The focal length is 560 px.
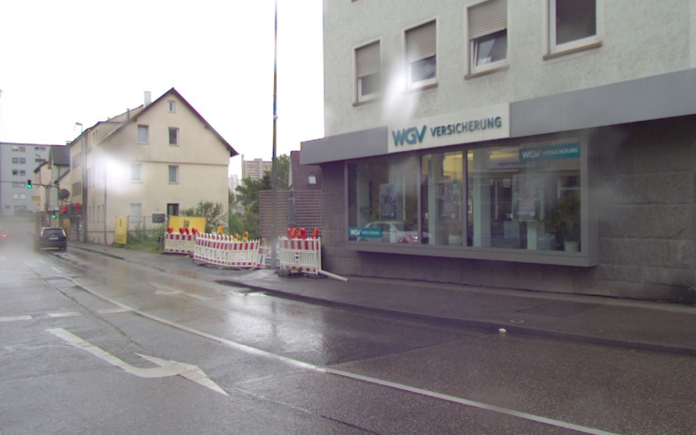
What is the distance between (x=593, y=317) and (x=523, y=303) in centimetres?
128

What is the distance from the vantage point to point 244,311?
20.3 meters

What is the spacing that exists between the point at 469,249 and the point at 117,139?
35223mm

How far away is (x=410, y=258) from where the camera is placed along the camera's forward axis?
13544mm

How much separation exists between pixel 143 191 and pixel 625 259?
3777 cm

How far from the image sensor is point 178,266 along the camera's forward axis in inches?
898

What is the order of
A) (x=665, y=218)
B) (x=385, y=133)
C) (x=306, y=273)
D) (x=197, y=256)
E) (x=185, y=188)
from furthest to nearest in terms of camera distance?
(x=185, y=188) > (x=197, y=256) > (x=306, y=273) > (x=385, y=133) > (x=665, y=218)

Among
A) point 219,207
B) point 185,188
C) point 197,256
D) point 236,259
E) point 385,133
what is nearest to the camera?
point 385,133

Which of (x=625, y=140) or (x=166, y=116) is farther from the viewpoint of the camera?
(x=166, y=116)

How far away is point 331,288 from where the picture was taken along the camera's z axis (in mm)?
13189

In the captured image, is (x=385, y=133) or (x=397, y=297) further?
(x=385, y=133)

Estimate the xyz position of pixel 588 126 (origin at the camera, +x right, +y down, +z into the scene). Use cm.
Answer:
(407, -150, 956)

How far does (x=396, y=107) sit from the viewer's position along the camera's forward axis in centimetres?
1394

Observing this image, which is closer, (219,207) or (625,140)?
(625,140)

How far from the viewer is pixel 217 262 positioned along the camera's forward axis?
22106 mm

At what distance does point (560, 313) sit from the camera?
1058 cm

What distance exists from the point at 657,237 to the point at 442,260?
4.57 m

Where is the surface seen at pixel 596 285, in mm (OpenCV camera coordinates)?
(4416, 1171, 10082)

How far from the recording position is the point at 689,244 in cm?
896

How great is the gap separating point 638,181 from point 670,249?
120 centimetres

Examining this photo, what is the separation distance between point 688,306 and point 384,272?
22.8 feet

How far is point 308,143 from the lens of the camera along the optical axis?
617 inches

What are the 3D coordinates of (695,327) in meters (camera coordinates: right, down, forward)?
(4.63, 1.43, 7.61)
